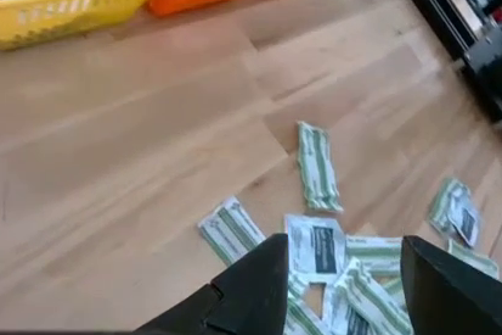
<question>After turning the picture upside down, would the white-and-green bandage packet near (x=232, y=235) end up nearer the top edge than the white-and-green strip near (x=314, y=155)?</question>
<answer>Yes</answer>
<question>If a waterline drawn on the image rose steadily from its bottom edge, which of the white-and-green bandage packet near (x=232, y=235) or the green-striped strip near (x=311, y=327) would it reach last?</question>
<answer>The white-and-green bandage packet</answer>
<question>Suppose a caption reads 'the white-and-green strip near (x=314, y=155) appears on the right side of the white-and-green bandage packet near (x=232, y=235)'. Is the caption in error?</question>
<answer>No</answer>
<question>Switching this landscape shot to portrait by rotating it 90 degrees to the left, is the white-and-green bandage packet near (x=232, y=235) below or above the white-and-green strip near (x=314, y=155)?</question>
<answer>Below</answer>
